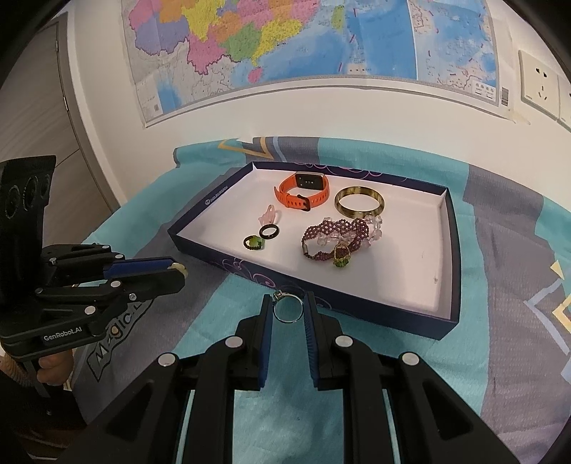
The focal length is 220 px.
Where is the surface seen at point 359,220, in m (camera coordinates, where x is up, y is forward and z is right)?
(0.027, 0.209, 0.073)

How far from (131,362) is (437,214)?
376 mm

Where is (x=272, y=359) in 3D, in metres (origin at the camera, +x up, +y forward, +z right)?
(-0.083, 0.147, -0.010)

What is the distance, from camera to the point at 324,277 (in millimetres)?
191

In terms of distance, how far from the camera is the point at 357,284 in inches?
7.07

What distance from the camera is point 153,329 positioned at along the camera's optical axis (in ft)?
0.575

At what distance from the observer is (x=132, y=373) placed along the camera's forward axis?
0.461ft

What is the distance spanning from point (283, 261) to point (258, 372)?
14.8cm

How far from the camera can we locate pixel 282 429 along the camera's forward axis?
0.349 feet

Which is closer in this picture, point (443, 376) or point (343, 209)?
point (443, 376)

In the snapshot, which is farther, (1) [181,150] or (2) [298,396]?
(1) [181,150]

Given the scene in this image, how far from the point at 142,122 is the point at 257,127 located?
512 mm

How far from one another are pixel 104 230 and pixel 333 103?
504 millimetres

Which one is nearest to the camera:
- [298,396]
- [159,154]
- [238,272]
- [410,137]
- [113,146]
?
[298,396]

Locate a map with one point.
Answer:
[285, 46]

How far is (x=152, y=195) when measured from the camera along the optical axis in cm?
40.9

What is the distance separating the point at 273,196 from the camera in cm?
29.9

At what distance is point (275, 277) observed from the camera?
0.173 m
